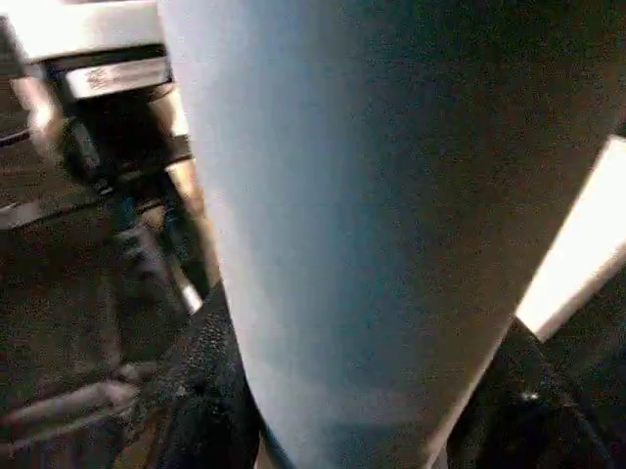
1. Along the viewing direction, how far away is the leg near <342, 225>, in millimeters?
45
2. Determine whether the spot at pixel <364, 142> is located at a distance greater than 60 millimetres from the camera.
No
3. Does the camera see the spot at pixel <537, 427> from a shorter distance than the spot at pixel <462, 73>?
No
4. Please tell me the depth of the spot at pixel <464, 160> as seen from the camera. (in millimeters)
40
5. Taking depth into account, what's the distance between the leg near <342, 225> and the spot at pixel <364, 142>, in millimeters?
10
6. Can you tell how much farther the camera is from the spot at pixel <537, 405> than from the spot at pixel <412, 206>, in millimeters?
24
